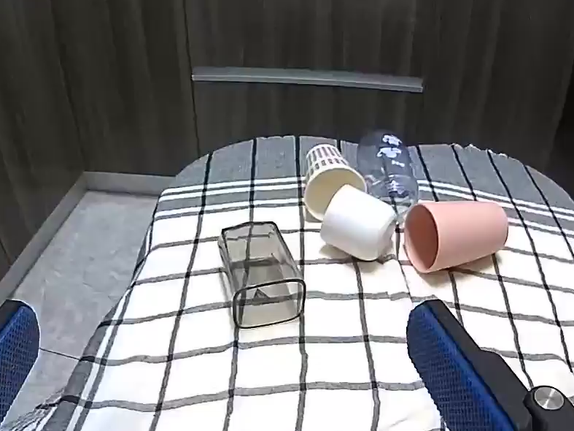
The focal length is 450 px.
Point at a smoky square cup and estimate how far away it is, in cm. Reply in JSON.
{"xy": [261, 284], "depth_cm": 37.0}
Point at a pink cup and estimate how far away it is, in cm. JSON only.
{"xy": [458, 234], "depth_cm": 39.6}
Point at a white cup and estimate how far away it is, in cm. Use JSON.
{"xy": [359, 222], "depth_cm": 43.1}
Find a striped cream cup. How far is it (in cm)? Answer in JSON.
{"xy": [332, 176], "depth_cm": 49.1}
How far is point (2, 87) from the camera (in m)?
0.94
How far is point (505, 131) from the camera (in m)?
1.00
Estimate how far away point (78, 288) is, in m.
1.08
